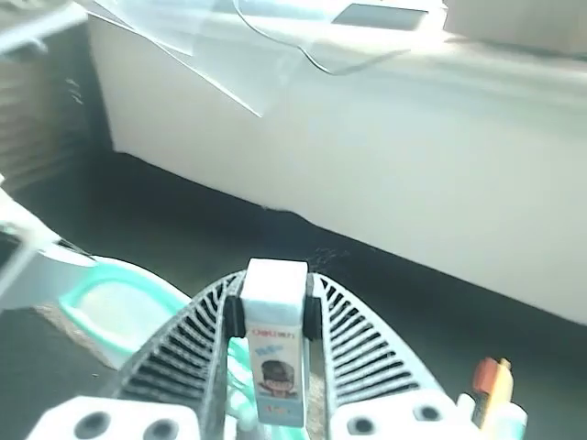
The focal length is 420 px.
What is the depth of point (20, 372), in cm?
43.6
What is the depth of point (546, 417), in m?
0.377
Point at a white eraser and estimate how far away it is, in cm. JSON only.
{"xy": [273, 358], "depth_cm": 12.9}
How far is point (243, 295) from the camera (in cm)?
11.8
